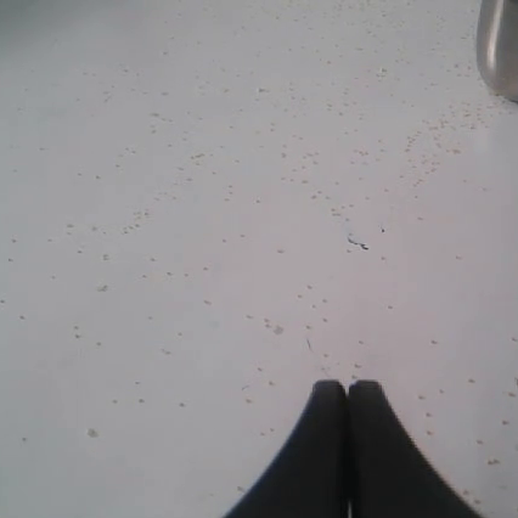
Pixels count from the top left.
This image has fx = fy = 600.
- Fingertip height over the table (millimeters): 122
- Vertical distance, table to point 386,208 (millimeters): 0
